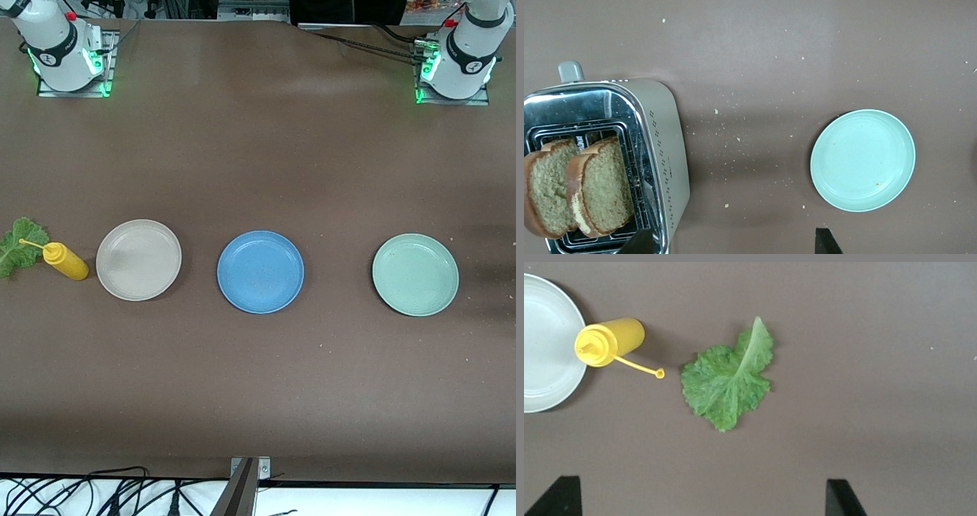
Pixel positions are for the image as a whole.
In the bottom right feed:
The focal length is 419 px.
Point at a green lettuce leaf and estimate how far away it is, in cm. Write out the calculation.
Location: (731, 377)
Endpoints: (690, 407), (772, 355)
Size in pixels = √((772 − 690)² + (407 − 355)²) = 97 px
Real size ≈ 14.0 cm
Depth = focal length × real size ÷ size in pixels = 419 × 14.0 ÷ 97 = 60.5 cm
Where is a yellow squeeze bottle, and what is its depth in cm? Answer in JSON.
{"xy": [609, 342], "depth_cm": 45.4}
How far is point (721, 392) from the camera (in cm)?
59.4
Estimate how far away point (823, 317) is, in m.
0.59
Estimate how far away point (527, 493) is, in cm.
63.2
